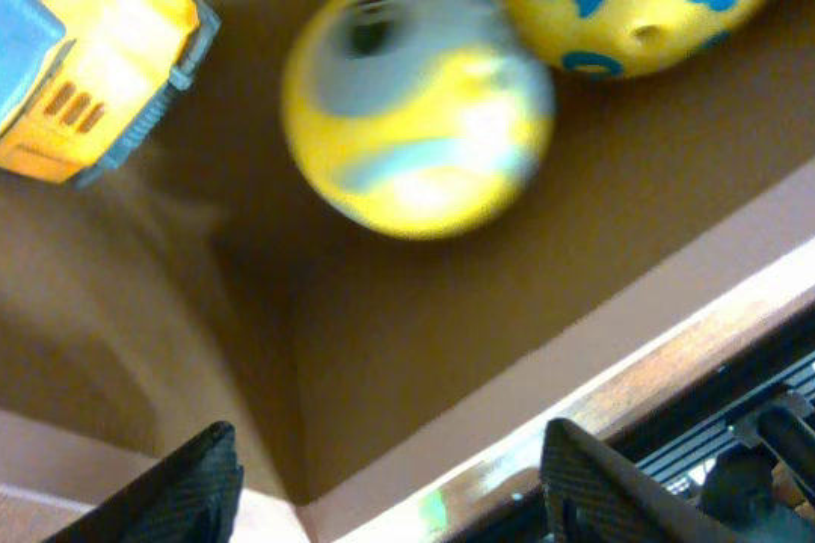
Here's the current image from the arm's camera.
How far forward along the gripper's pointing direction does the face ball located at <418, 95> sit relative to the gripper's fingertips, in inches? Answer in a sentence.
To be level with the face ball located at <418, 95>, the gripper must still advance 1.3 in.
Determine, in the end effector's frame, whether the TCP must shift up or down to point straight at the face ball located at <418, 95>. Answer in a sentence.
For pointing at the face ball located at <418, 95>, the required vertical shift in the gripper's frame is up.
